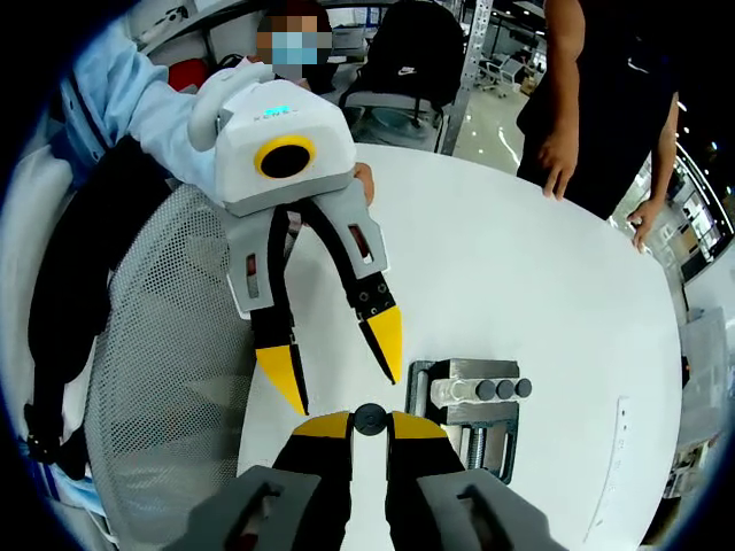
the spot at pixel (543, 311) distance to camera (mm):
282
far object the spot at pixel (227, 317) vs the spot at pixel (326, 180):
spot at pixel (227, 317)
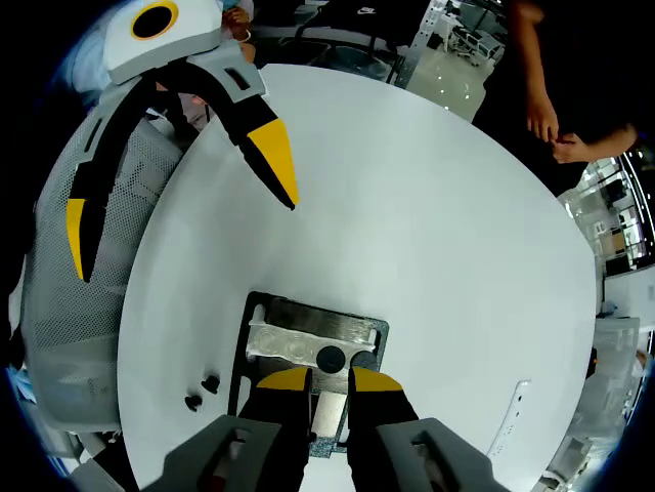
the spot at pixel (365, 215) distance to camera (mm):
226
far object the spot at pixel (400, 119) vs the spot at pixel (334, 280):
spot at pixel (400, 119)
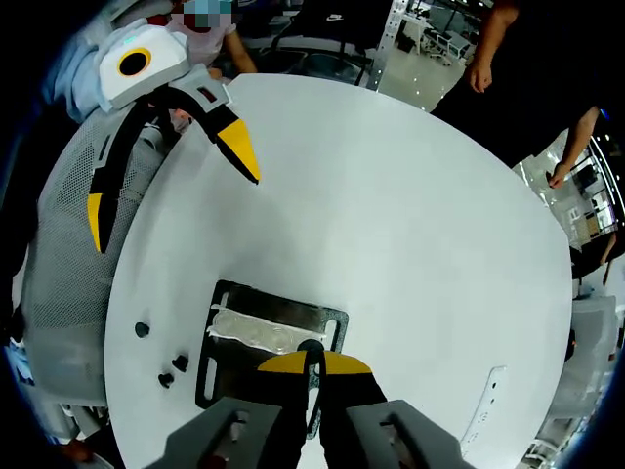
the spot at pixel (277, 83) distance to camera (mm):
293
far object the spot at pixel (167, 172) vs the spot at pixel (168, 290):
spot at pixel (167, 172)
